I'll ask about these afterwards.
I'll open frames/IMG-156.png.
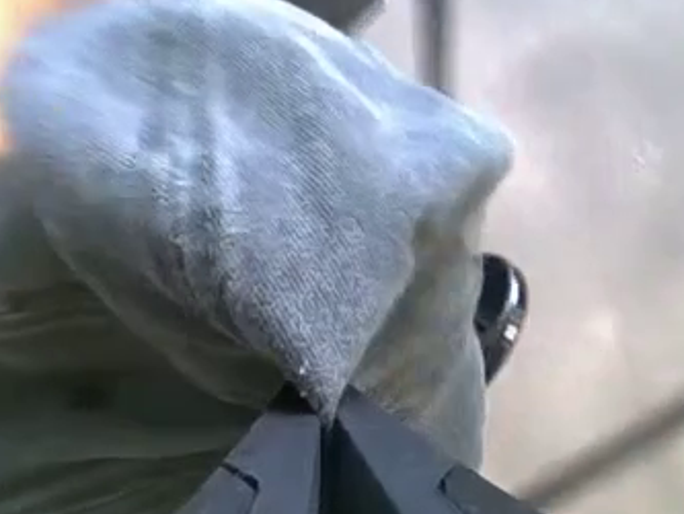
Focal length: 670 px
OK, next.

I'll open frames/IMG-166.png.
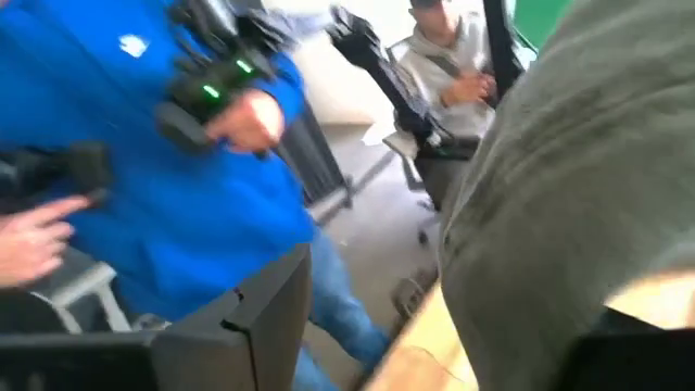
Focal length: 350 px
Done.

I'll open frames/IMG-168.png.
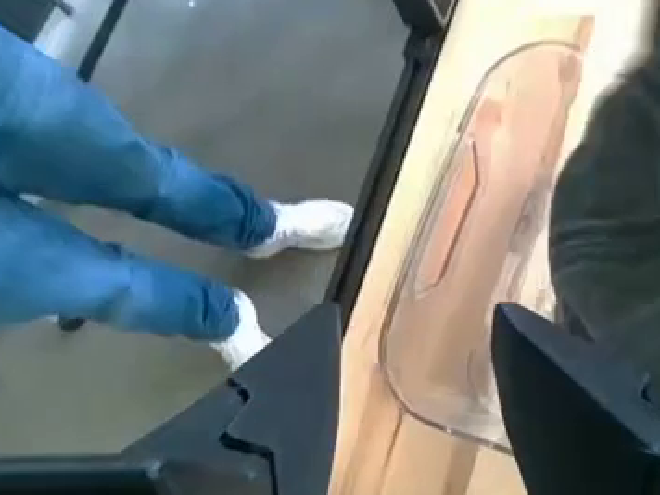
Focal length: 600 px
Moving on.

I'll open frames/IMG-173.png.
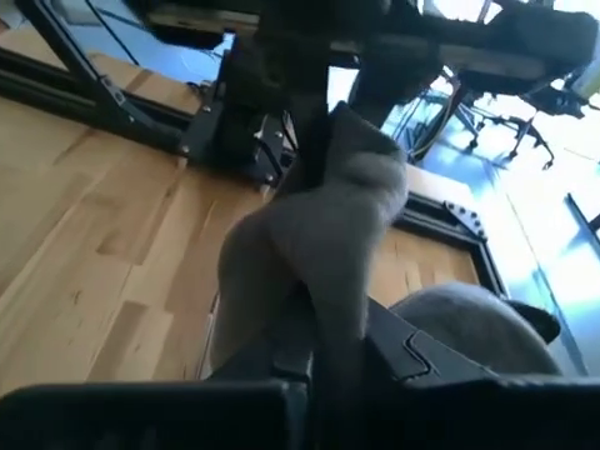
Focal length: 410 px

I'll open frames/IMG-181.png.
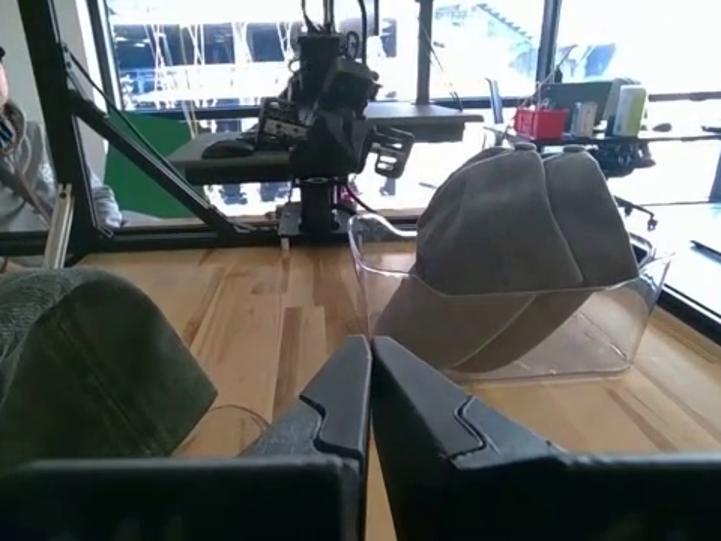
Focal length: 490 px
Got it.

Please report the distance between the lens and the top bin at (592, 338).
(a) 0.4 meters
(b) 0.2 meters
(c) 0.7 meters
(a) 0.4 meters
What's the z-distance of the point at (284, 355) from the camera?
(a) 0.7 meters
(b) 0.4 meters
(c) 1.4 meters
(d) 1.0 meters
(b) 0.4 meters
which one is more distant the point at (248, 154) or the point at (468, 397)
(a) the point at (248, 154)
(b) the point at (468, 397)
(a) the point at (248, 154)
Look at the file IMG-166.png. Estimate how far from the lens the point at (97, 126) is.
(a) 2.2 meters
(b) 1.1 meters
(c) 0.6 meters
(c) 0.6 meters
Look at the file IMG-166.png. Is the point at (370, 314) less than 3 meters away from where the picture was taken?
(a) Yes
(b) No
(a) Yes
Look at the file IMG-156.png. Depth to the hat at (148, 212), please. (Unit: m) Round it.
0.1 meters
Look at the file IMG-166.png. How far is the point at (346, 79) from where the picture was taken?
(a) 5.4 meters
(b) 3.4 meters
(b) 3.4 meters
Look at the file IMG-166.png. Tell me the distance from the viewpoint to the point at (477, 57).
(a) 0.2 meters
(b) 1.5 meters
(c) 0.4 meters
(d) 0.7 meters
(b) 1.5 meters
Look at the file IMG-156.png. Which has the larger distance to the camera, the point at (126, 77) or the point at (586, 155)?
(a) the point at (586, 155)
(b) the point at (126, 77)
(a) the point at (586, 155)
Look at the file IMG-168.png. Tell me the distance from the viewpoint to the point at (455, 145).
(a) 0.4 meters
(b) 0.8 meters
(a) 0.4 meters
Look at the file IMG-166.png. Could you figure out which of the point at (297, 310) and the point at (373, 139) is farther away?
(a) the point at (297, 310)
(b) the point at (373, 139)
(b) the point at (373, 139)
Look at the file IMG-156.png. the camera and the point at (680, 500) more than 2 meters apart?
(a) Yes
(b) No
(b) No
